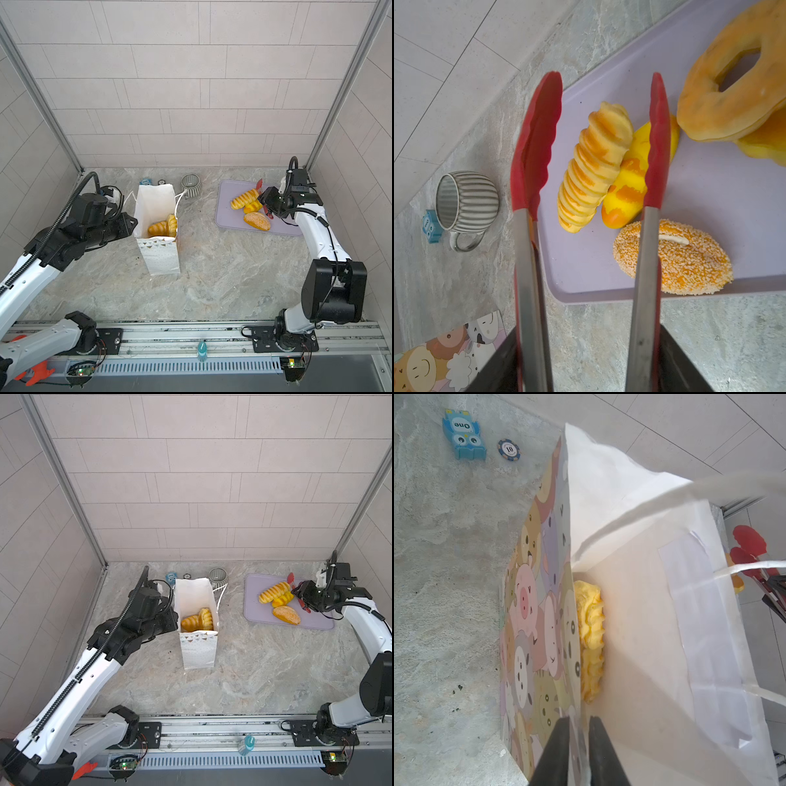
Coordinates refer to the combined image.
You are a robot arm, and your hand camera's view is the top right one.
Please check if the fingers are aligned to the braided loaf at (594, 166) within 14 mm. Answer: Nope.
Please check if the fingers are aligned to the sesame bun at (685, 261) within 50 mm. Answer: Nope.
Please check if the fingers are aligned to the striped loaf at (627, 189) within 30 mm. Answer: Nope.
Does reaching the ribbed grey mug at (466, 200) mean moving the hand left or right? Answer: Left.
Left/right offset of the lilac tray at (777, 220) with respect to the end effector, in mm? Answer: 167 mm to the right.
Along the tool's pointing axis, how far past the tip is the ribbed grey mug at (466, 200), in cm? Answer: 25.3 cm.
